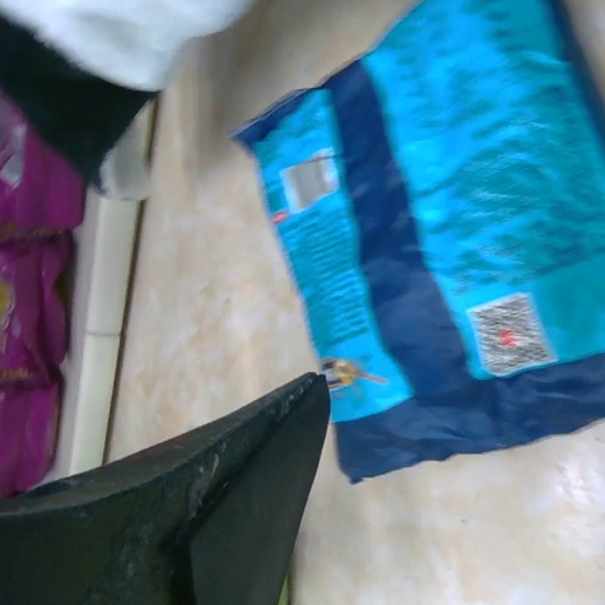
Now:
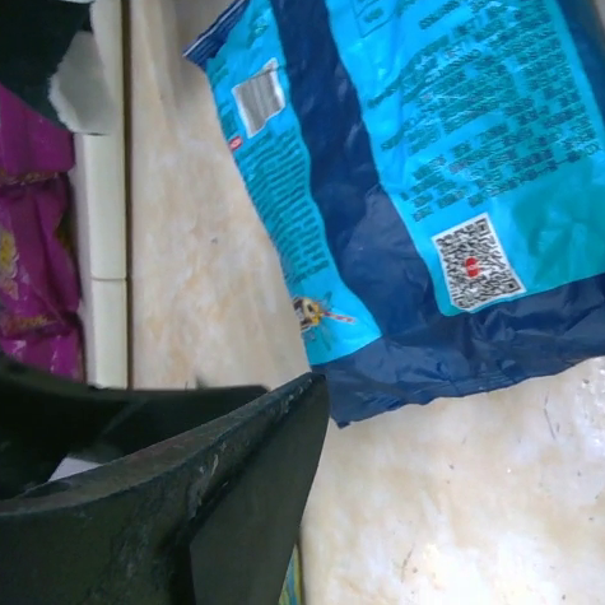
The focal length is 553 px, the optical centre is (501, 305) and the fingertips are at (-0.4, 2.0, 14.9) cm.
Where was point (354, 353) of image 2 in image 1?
[383, 412]
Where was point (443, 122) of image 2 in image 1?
[490, 216]
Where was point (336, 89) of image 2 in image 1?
[386, 180]
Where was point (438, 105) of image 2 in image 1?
[486, 201]
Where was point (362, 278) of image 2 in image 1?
[400, 343]
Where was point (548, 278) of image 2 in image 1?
[577, 349]
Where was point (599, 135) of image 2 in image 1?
out of view
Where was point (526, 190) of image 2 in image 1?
[560, 275]
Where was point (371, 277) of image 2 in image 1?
[408, 342]
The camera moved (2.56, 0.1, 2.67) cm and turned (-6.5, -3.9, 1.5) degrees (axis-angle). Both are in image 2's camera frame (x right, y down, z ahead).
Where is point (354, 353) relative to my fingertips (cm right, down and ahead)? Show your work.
Same point in image 1: (383, 412)
Lens distortion: small
Corrected for the turn = (383, 412) rotated by (6.5, 3.9, -1.5) degrees = (425, 350)
Parallax in x = 425 − 354 = 71 px
Pixels from centre = 425 − 501 = -76 px
Depth = (focal length × move right − pixels from centre × move ahead) / parallax = (553 × 2.56 − (-76) × 2.67) / 71 = (1415.68 − (-202.92)) / 71 = 1618.6 / 71 = 22.8 cm
Right of the camera = (x − centre x) × depth / focal length = (354 − 501) × 22.8 / 553 = -6.1 cm
Down from the camera = (y − centre y) × depth / focal length = (353 − 305) × 22.8 / 553 = 2.0 cm
From the fingertips = (right, down, depth) − fingertips = (-6.1, 2.0, 22.8) − (-0.4, 2.0, 14.9) = (-5.7, 0.0, 7.9) cm
Between the fingers? no
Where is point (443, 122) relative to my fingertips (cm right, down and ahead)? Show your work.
Same point in image 1: (490, 216)
Lens distortion: small
Corrected for the turn = (490, 216) rotated by (6.5, 3.9, -1.5) degrees = (525, 150)
Parallax in x = 525 − 443 = 82 px
Pixels from centre = 525 − 501 = 24 px
Depth = (focal length × move right − pixels from centre × move ahead) / parallax = (553 × 2.56 − 24 × 2.67) / 82 = (1415.68 − 64.08) / 82 = 1351.6 / 82 = 16.5 cm
Right of the camera = (x − centre x) × depth / focal length = (443 − 501) × 16.5 / 553 = -1.7 cm
Down from the camera = (y − centre y) × depth / focal length = (122 − 305) × 16.5 / 553 = -5.5 cm
From the fingertips = (right, down, depth) − fingertips = (-1.7, -5.5, 16.5) − (-0.4, 2.0, 14.9) = (-1.3, -7.5, 1.6) cm
Between the fingers? no
